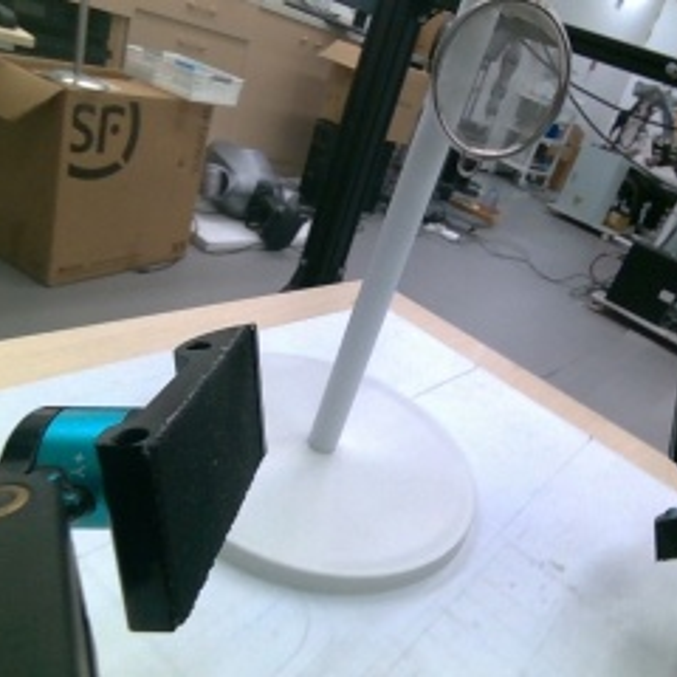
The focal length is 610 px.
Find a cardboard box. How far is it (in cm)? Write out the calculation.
Pixel: (86, 162)
Endpoints: (50, 284), (81, 89)
Apparent span = √((81 − 50)² + (284 − 89)²) = 197 px
Real span ≈ 50.6 cm
Distance from the camera = focal length × real span / apparent span = 610 × 50.6 / 197 = 156.7 cm
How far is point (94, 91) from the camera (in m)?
1.488
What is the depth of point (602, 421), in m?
0.603
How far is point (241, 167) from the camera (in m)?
2.372
